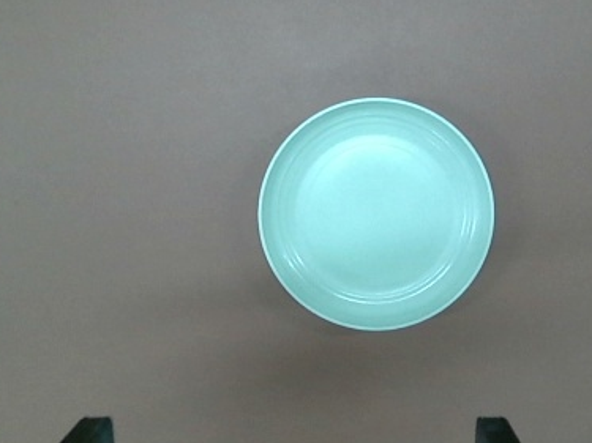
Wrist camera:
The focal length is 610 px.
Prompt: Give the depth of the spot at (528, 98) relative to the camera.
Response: 0.513 m

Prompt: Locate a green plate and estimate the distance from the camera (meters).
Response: (376, 212), 0.529 m

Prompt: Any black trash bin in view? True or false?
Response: false

